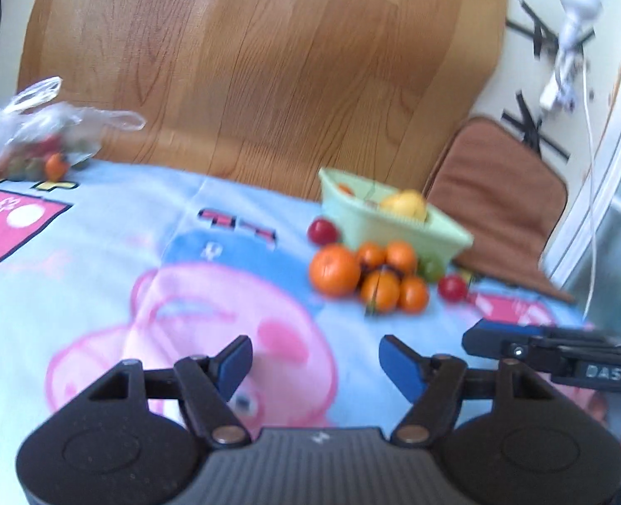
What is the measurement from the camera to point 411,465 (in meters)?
0.045

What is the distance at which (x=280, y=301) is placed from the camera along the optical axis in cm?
21.1

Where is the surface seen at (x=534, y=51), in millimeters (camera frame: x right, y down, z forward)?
(396, -371, 360)

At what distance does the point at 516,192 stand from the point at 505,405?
56.5 cm

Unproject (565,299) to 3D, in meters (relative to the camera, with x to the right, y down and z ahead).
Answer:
(0.469, 0.080, 0.424)

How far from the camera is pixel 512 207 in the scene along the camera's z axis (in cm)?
50.1

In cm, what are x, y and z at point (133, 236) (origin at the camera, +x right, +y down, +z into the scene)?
(-14.1, -1.4, 21.9)

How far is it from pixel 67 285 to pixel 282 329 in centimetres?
14.5

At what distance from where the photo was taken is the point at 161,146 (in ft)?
1.272

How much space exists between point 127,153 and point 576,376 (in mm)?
513

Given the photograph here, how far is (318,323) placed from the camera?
8.03 inches

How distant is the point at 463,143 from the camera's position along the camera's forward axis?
0.440m

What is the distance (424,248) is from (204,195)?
0.791 ft

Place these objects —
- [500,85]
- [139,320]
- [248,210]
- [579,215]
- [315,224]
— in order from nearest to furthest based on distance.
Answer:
[139,320] → [315,224] → [248,210] → [500,85] → [579,215]

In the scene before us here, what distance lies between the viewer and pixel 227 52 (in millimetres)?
343

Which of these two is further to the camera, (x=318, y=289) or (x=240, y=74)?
(x=240, y=74)

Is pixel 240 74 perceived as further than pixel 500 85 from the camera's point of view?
No

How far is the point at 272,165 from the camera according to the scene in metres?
0.439

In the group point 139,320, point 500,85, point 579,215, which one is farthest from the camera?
point 579,215

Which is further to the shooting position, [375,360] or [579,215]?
[579,215]

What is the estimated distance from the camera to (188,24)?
31.2 cm

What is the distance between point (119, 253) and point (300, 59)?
0.326 m

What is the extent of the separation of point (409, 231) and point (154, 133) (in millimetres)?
367
